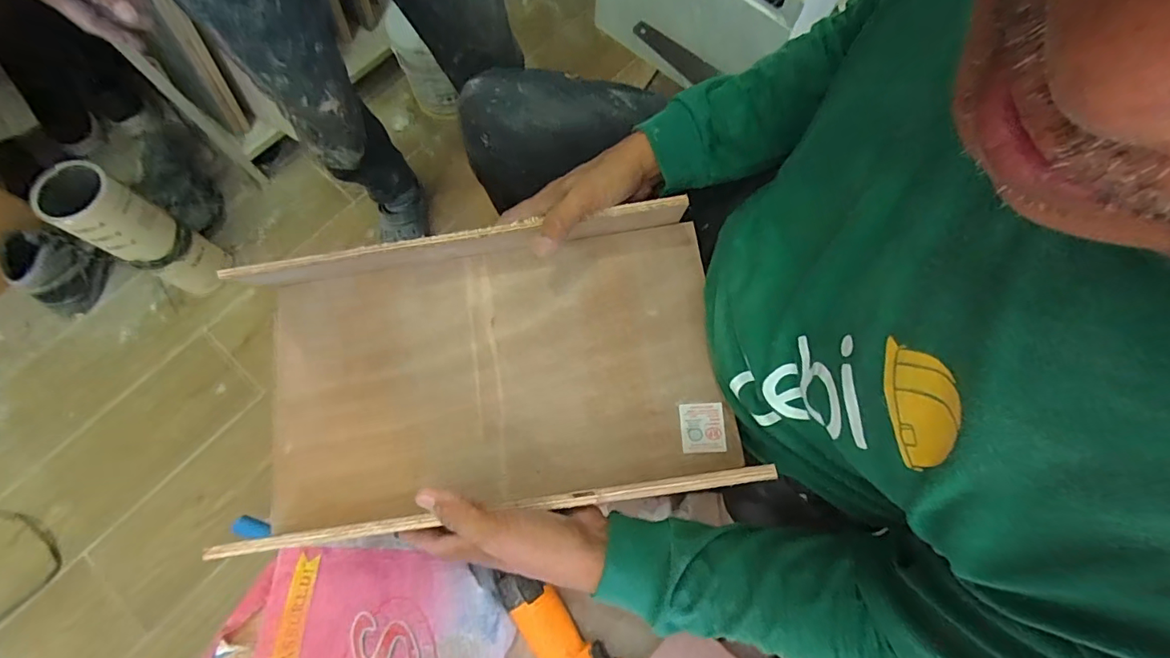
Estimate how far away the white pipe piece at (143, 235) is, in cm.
92.0
